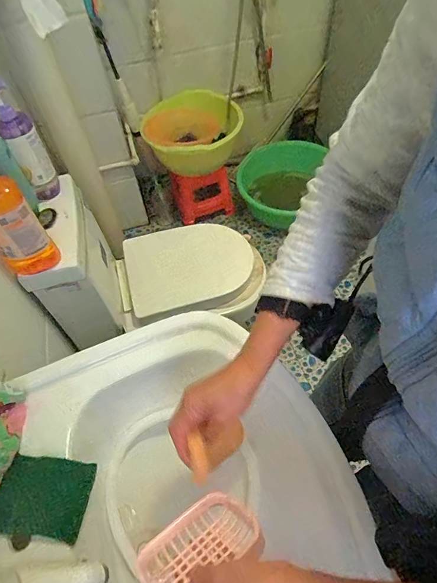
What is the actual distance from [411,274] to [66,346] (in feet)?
2.973

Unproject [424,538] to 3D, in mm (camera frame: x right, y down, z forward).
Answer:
(169, 203, 276)

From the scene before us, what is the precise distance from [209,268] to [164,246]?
0.591ft

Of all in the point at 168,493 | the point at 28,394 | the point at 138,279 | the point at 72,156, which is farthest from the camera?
the point at 72,156

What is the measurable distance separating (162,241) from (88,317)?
41.0cm

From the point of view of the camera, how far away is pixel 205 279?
115.7 cm

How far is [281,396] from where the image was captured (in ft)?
1.592

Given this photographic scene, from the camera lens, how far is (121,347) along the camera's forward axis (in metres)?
0.529

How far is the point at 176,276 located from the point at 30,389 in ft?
2.320

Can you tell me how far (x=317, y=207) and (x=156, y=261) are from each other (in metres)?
0.844

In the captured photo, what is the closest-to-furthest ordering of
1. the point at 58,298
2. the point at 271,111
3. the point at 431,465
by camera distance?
the point at 431,465 < the point at 58,298 < the point at 271,111

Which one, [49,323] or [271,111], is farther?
[271,111]

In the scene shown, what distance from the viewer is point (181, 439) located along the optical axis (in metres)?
0.385

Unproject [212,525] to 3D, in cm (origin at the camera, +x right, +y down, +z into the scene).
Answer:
(-0.7, 26.1, 37.2)

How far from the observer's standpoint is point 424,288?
0.201 m

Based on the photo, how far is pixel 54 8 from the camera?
0.806m

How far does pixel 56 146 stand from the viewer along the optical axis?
1471mm

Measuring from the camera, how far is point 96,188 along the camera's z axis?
1.767 metres

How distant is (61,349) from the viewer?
93.3cm

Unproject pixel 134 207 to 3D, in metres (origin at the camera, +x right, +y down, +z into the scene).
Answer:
(-0.455, -0.446, 1.955)

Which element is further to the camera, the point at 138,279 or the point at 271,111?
the point at 271,111

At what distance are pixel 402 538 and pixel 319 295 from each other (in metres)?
0.230
